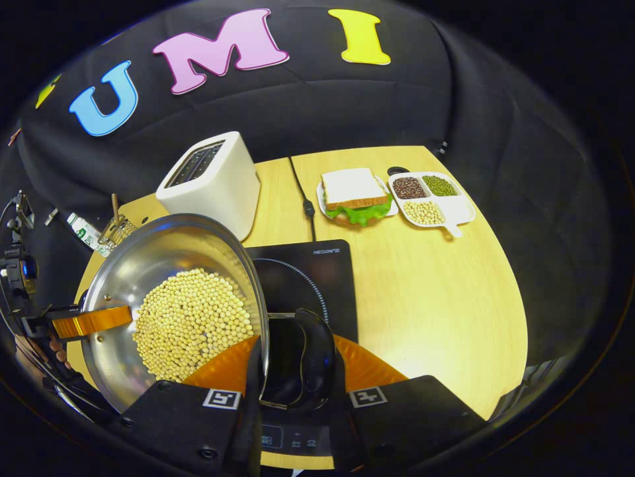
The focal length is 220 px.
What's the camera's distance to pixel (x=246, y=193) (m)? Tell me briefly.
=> Seen from the camera, pixel (x=246, y=193) lies at a depth of 0.384 meters.
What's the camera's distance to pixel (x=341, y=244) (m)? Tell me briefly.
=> Seen from the camera, pixel (x=341, y=244) lies at a depth of 0.292 meters.
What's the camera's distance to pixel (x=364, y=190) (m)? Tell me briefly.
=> Seen from the camera, pixel (x=364, y=190) lies at a depth of 0.351 meters.
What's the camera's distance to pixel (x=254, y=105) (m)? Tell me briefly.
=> Seen from the camera, pixel (x=254, y=105) lies at a depth of 0.508 meters.
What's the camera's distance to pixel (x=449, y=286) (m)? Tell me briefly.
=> Seen from the camera, pixel (x=449, y=286) lies at a depth of 0.270 meters.
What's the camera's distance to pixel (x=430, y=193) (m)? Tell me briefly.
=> Seen from the camera, pixel (x=430, y=193) lies at a depth of 0.366 meters.
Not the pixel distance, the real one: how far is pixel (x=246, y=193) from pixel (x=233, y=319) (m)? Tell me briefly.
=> Measured in 3D, the distance from pixel (x=246, y=193) to pixel (x=233, y=319) is 0.284 meters.
